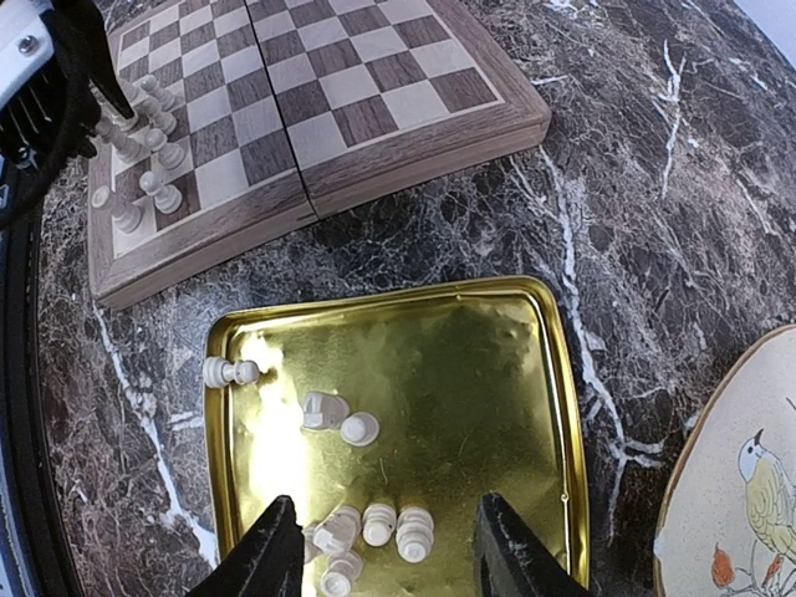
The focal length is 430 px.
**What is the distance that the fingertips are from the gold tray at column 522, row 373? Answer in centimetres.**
12.2

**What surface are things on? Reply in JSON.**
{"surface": "dark marble-patterned tabletop with white veins"}

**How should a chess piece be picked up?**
Gently, gripping around its body.

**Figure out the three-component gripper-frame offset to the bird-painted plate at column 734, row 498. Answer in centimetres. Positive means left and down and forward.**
-18.1, +7.3, +3.3

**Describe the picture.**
A gripper reaches over a shiny gold tray holding white chess pieces, with a wooden chessboard, another robot arm and a bird-decorated plate nearby.

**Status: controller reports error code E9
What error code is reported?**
The reported error code is E9.

